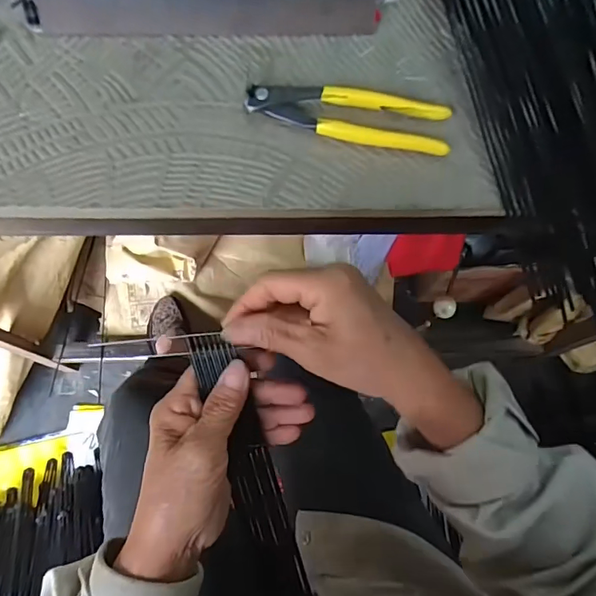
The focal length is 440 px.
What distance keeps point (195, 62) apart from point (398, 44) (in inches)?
7.16

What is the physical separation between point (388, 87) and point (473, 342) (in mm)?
918

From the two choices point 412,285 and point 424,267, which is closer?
point 424,267

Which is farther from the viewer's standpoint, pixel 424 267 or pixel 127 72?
pixel 424 267

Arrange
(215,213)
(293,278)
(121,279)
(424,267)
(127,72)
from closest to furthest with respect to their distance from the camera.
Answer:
1. (293,278)
2. (215,213)
3. (127,72)
4. (424,267)
5. (121,279)

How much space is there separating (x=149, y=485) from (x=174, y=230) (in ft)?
0.66

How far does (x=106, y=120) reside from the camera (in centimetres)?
35.3

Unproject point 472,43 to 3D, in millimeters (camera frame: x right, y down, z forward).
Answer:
(158, -230, 401)

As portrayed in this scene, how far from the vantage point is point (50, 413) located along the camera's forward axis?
1056mm

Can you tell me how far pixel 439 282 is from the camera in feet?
3.41

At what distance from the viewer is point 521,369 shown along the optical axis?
3.662ft

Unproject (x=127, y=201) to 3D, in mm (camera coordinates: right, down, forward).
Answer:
(-126, -72, 327)

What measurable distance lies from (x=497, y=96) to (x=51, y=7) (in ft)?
1.28

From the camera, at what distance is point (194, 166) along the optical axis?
13.41 inches

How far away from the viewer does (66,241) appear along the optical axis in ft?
2.68

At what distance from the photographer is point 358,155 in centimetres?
35.6

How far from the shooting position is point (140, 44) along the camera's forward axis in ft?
1.25

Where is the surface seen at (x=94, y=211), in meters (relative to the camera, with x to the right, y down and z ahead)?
(-0.149, -0.063, 0.324)

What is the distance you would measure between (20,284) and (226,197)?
65.6 centimetres

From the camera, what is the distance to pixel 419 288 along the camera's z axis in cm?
112.9

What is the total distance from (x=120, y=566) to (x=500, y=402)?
231mm

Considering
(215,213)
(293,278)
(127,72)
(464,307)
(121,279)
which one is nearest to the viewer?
(293,278)

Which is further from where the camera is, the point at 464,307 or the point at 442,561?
the point at 464,307
